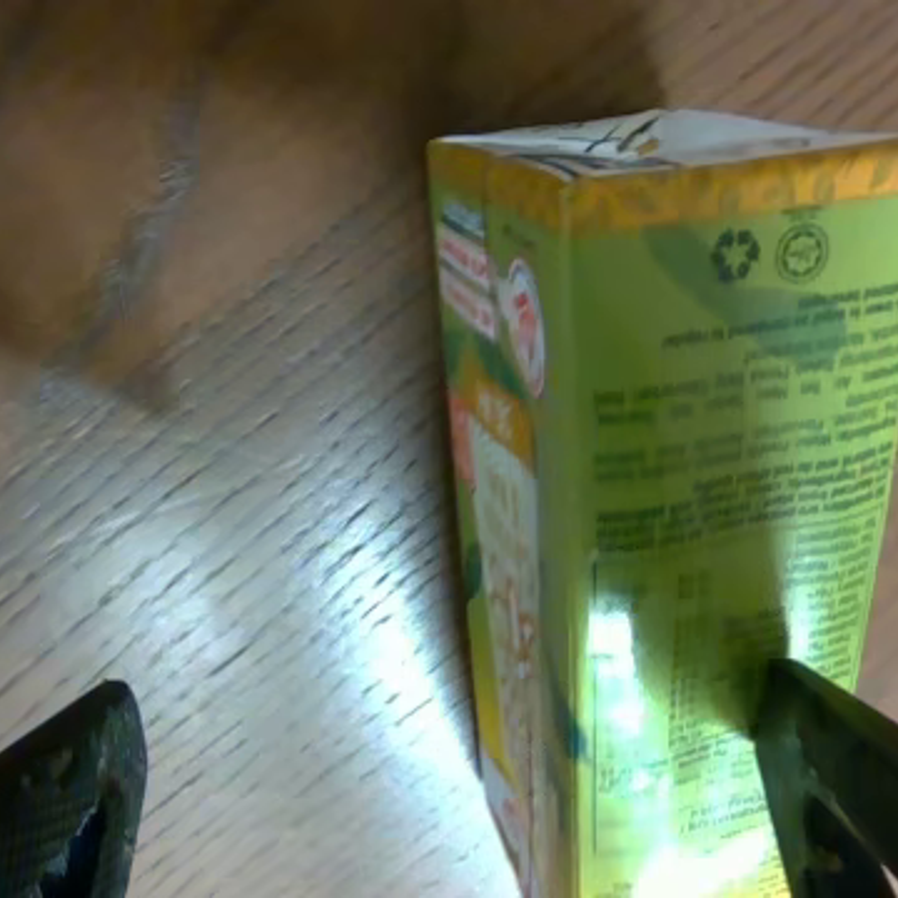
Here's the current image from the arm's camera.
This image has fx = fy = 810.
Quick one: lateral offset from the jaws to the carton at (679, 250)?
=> Should be 0.023 meters right.
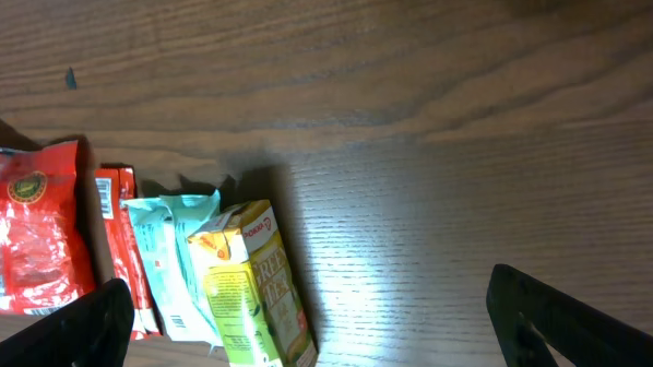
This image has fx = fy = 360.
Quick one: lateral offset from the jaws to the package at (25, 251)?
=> Should be 0.220 meters left.
